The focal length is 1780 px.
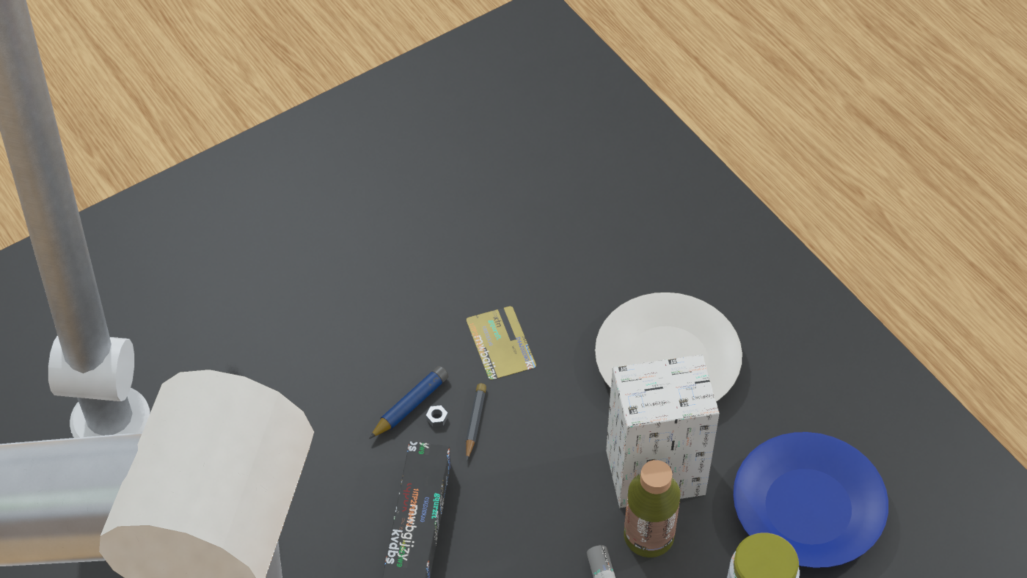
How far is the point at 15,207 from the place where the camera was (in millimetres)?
3161

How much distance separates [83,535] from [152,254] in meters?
0.920

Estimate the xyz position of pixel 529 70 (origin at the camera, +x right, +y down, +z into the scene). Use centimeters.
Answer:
(1.9, -27.0, 219.0)

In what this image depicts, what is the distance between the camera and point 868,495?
1821 mm

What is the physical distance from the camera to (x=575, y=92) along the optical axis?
7.114ft

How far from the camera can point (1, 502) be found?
1150mm

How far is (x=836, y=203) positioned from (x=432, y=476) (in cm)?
154.2

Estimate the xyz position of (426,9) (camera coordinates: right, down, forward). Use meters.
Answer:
(-0.169, -0.542, 3.449)

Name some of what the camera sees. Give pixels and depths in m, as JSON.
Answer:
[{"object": "plate", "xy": [670, 337], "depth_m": 1.949}, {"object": "marker", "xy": [411, 400], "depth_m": 1.887}]

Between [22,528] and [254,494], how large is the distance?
6.45 inches

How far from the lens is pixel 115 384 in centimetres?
175.0

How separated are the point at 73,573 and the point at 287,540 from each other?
0.215 metres

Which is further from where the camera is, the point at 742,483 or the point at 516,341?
the point at 516,341

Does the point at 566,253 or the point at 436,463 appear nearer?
the point at 436,463

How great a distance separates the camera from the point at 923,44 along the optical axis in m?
3.390

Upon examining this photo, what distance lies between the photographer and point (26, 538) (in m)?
1.148

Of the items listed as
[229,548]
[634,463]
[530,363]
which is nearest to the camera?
[229,548]

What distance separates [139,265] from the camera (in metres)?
2.014
